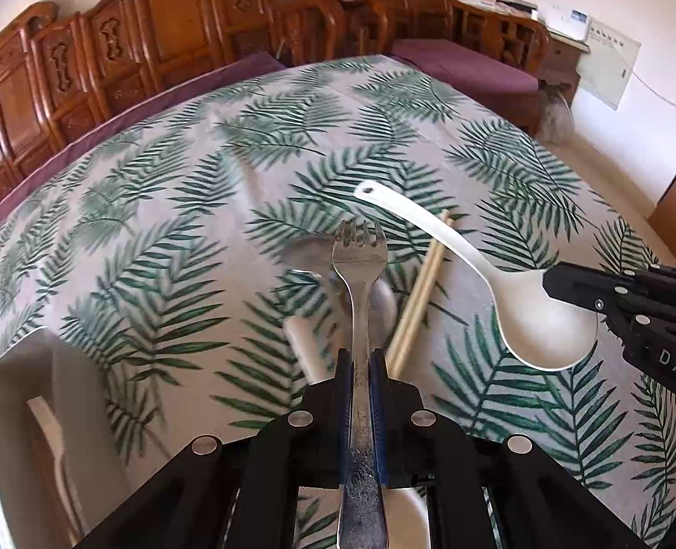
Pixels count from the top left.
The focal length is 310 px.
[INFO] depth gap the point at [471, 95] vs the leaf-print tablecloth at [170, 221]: 0.450 m
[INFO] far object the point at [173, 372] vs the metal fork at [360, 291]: the point at [173, 372]
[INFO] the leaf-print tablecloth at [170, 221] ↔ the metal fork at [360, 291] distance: 0.215 m
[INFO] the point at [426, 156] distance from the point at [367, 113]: 0.115 m
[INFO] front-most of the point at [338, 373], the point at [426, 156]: the point at [338, 373]
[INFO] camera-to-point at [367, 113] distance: 0.353 m
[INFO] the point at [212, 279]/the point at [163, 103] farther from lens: the point at [163, 103]
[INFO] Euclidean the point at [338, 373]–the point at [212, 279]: 0.151 m
